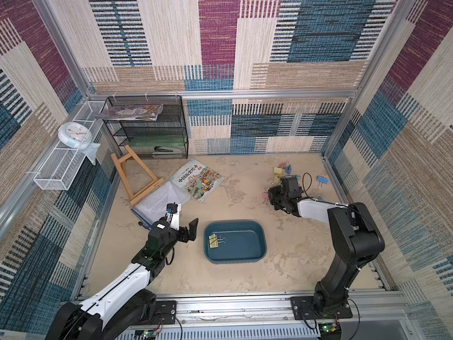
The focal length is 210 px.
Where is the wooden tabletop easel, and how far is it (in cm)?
(156, 182), 105.3 cm
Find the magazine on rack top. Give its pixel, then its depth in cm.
(138, 112), 88.2 cm
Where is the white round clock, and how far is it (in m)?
(76, 135), 0.764 m
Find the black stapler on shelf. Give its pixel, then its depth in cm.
(158, 150), 112.5 cm
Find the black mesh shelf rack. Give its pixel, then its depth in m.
(164, 137), 1.115 m
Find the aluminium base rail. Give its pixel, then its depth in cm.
(234, 316), 74.0 cm
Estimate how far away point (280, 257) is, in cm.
87.3
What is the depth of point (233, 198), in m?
1.050
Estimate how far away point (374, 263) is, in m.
0.902
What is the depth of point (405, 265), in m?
0.761
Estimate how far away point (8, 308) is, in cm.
58.3
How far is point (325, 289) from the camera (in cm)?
64.8
